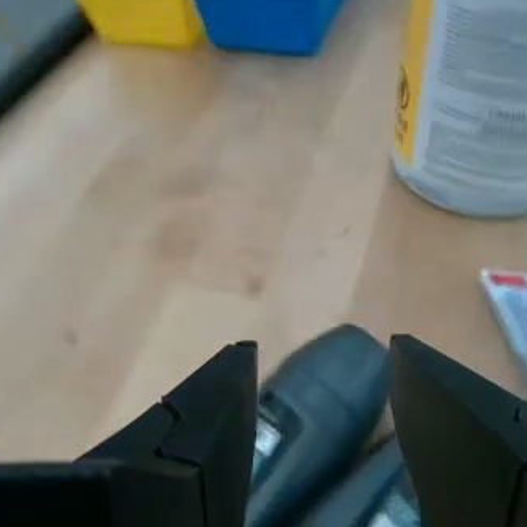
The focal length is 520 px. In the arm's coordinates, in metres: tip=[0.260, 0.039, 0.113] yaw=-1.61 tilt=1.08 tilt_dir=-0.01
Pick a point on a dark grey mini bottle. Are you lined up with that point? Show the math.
Dark grey mini bottle: at (315, 400)
Where the gripper would land if lowered vertically: (318, 492)
Error right in the image ≈ 0.001 m
Error up in the image ≈ 0.029 m
Image right, in the arm's axes = (cos(yaw), sin(yaw)) = (cos(-1.61), sin(-1.61)) = (-0.039, -0.999)
Image up, in the arm's axes = (-sin(yaw), cos(yaw)) = (0.999, -0.039)
Move = error right × image right + error up × image up = 0.001 × (-0.039, -0.999) + 0.029 × (0.999, -0.039) = (0.029, -0.002) m
Goal = tip + move = (0.260, 0.039) + (0.029, -0.002) = (0.289, 0.037) m
Length of the move = √(0.029² + (-0.002)²) = 0.029 m
Lined up (within 0.02 m)? 0.029 ≥ 0.02, so no
